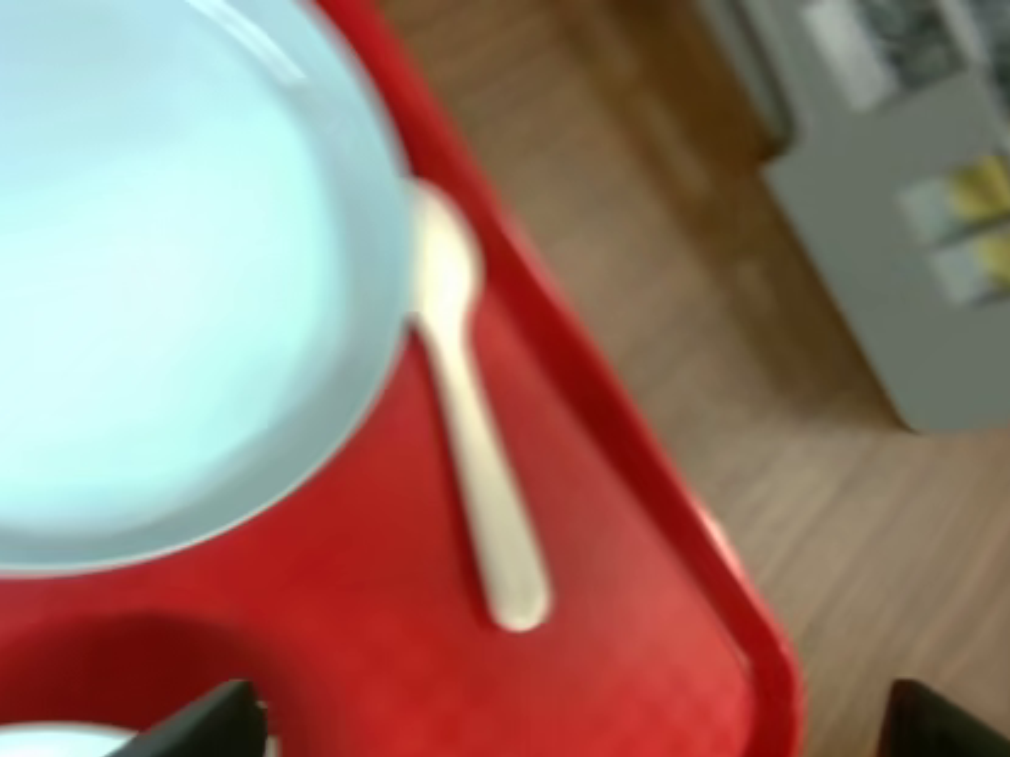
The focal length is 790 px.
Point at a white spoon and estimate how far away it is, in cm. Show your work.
Location: (446, 278)
Opposite edges: (424, 182), (519, 630)
Apparent span = √((519 - 424)² + (630 - 182)²) = 458 px
Real span ≈ 15.2 cm
Distance = focal length × real span / apparent span = 790 × 15.2 / 458 = 26.2 cm
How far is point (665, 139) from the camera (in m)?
0.332
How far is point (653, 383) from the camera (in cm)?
31.8
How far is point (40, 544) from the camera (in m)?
0.198
